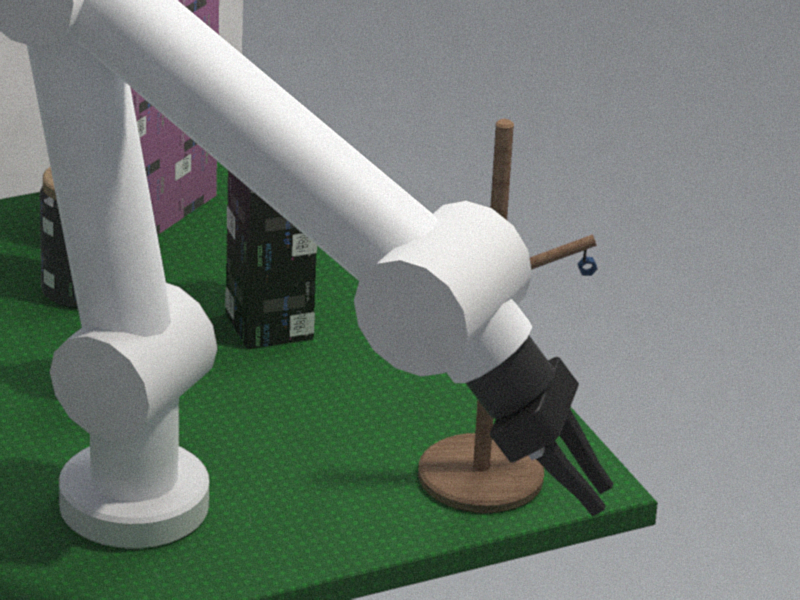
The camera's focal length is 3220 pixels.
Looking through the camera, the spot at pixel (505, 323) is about 2.67 m away.
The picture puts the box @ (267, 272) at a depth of 3.24 m.
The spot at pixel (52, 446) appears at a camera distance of 3.11 m.
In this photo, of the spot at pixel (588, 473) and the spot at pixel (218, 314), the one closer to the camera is the spot at pixel (588, 473).
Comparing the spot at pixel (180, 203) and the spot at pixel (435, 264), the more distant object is the spot at pixel (180, 203).
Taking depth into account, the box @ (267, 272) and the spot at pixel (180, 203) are 0.28 m apart.
